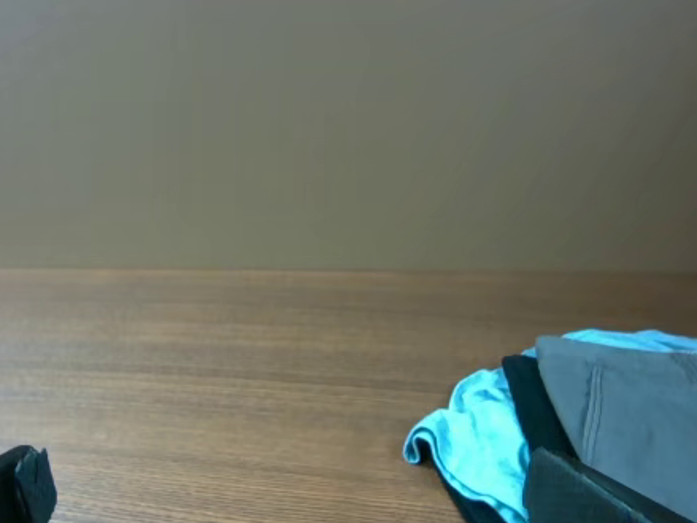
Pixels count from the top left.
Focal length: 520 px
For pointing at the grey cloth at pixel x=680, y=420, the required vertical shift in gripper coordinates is down.
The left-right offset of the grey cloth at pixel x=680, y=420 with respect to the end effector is 246 mm right.
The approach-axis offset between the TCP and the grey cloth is 187 mm.
